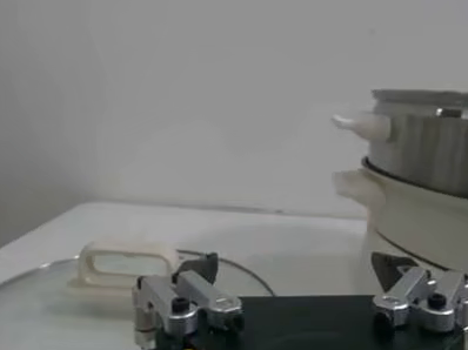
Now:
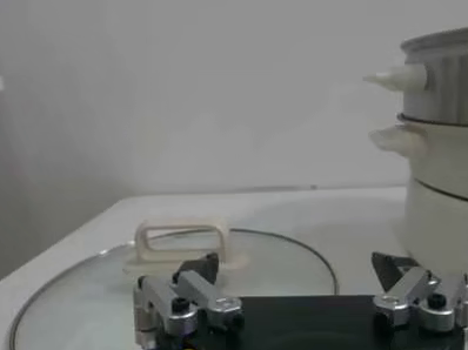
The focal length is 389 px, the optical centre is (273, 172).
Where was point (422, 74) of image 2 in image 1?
[386, 127]
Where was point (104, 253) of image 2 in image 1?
[45, 267]
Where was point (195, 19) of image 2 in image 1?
[175, 28]
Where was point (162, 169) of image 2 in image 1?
[124, 176]
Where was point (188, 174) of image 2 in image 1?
[151, 183]
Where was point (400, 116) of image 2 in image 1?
[364, 161]
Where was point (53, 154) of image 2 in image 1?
[10, 147]
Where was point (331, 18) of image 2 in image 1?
[311, 45]
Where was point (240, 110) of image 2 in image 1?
[211, 126]
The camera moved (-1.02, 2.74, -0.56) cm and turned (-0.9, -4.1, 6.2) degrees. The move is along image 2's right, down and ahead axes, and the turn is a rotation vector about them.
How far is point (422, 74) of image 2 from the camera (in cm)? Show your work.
Match in image 1: (386, 127)
Lens distortion: small
Corrected for the turn = (386, 127) rotated by (0.9, 4.1, -6.2) degrees = (411, 106)
Shift in y = 106 - 74 = 32 px
Pixels from centre = 106 - 172 = -66 px
Depth = (focal length · move down - pixels from centre · move ahead) / shift = (389 · 2.74 - (-66) · (-0.56)) / 32 = (1065.86 - 36.96) / 32 = 1028.9 / 32 = 32.2 cm
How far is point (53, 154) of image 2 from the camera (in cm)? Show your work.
Match in image 1: (10, 147)
Lens distortion: small
Corrected for the turn = (10, 147) rotated by (0.9, 4.1, -6.2) degrees = (47, 168)
Shift in y = 168 - 154 = 14 px
Pixels from centre = 168 - 172 = -4 px
Depth = (focal length · move down - pixels from centre · move ahead) / shift = (389 · 2.74 - (-4) · (-0.56)) / 14 = (1065.86 - 2.24) / 14 = 1063.62 / 14 = 76.0 cm
